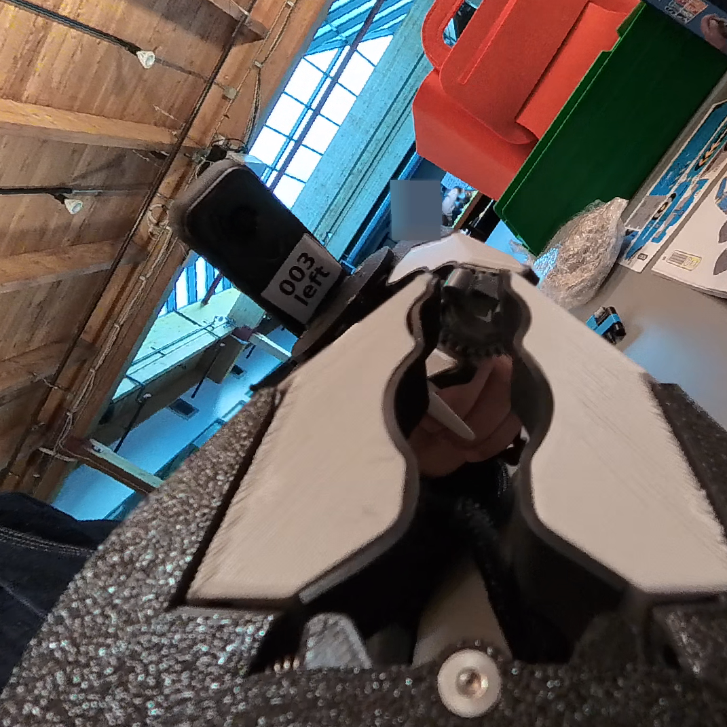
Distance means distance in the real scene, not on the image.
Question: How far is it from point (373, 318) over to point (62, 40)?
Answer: ~458.6 cm

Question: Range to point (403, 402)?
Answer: ~10.0 cm

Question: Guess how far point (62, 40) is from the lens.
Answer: ~381.1 cm

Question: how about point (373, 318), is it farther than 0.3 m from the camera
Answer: no

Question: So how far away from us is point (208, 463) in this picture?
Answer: ~8.7 cm

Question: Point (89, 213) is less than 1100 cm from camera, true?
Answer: yes

